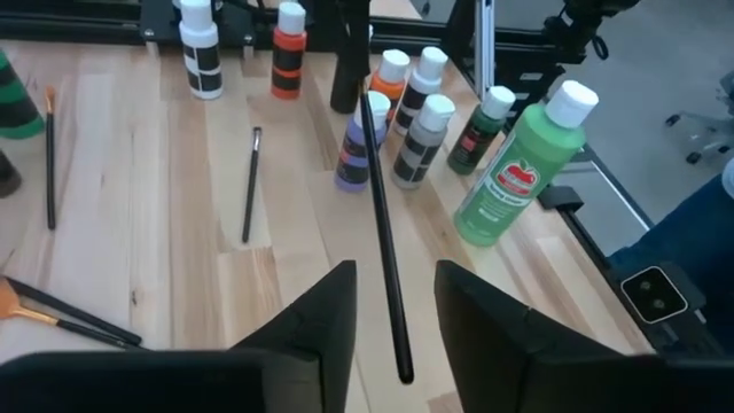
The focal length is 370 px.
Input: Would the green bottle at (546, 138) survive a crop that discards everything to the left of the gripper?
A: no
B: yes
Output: B
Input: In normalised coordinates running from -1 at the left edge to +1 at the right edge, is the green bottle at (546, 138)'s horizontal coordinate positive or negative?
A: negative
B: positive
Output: B
